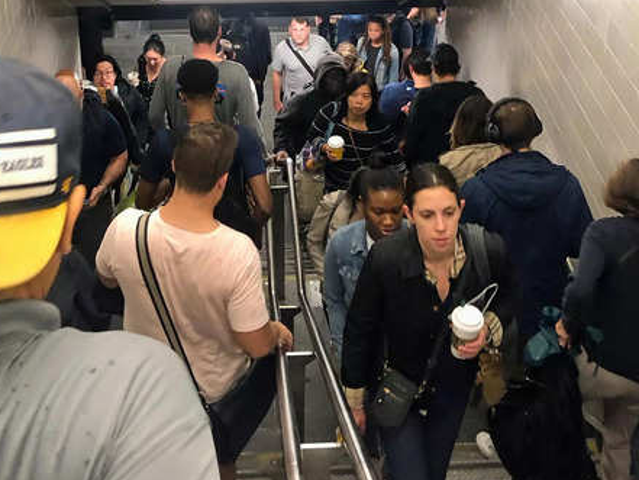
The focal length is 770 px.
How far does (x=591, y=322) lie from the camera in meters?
2.82

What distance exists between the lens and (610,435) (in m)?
3.06

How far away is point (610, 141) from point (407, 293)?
2245 mm

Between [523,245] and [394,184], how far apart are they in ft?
2.11

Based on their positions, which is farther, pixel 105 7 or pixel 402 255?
pixel 105 7

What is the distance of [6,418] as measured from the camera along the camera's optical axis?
70 cm

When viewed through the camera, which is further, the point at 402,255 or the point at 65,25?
the point at 65,25

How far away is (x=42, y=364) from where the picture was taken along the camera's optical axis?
74 centimetres

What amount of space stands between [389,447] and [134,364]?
7.32 feet

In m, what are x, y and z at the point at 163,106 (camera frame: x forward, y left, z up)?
(4.35, 0.89, 0.75)

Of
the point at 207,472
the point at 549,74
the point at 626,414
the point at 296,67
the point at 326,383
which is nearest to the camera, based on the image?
the point at 207,472

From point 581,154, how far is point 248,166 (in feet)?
7.34

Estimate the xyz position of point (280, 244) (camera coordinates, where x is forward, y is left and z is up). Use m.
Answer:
(4.74, 0.24, -0.03)

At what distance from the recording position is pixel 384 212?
323 cm

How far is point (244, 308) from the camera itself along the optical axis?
2333mm

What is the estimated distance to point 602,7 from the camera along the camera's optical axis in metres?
4.42

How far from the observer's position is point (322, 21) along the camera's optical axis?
11412 millimetres

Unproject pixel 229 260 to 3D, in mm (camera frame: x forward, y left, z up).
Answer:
(2283, 269, -61)

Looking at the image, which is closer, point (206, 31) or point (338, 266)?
point (338, 266)

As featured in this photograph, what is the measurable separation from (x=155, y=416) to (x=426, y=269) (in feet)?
6.66

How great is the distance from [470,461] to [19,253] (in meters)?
3.45

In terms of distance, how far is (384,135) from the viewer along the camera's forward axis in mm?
4969

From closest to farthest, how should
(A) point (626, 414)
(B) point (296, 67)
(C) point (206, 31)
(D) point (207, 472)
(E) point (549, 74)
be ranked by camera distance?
1. (D) point (207, 472)
2. (A) point (626, 414)
3. (C) point (206, 31)
4. (E) point (549, 74)
5. (B) point (296, 67)
